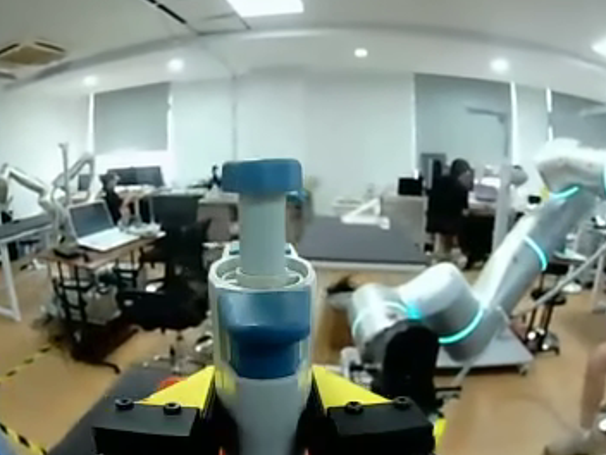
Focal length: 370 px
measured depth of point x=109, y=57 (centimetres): 358
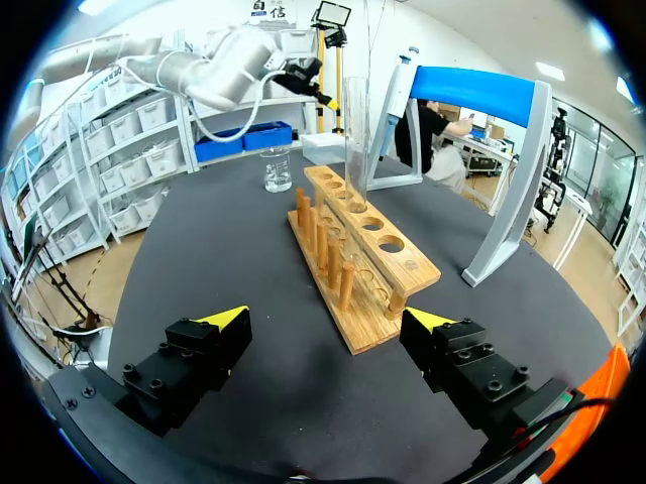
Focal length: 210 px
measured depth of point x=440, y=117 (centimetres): 119
